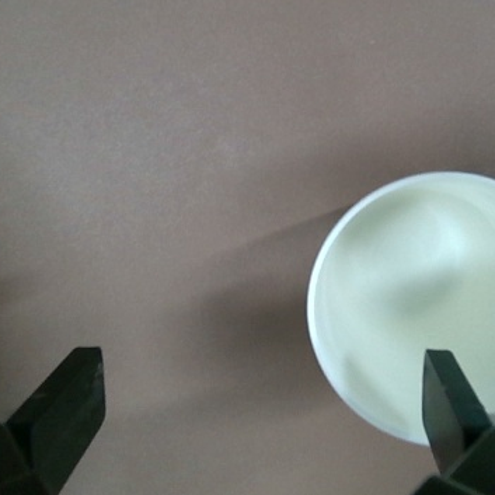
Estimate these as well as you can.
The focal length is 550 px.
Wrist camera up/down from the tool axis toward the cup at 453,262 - Up.
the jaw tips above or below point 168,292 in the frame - Below.
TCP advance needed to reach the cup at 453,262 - 5.9 cm.
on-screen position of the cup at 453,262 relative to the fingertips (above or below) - Above.
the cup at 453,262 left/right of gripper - Right.
